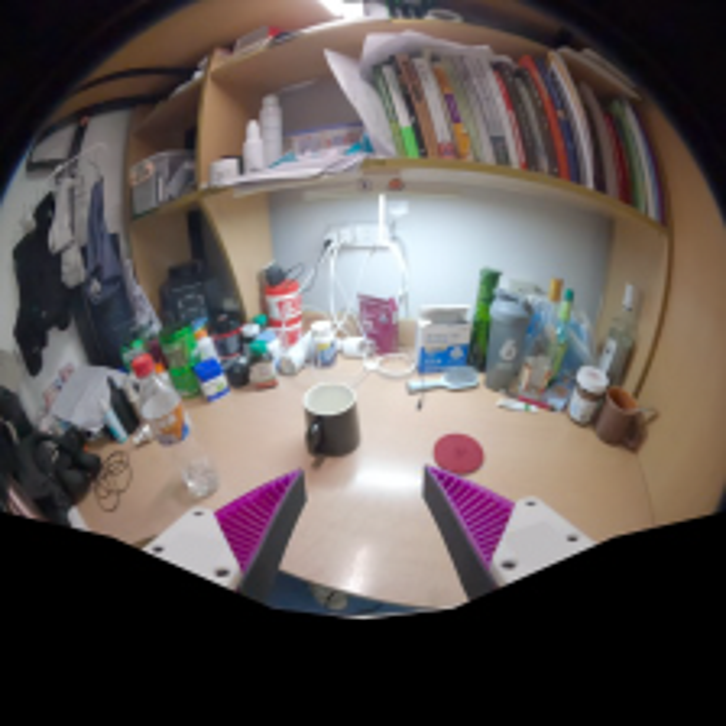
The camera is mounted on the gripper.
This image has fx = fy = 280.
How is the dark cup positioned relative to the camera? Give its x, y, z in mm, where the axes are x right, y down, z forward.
(-51, 86, 434)

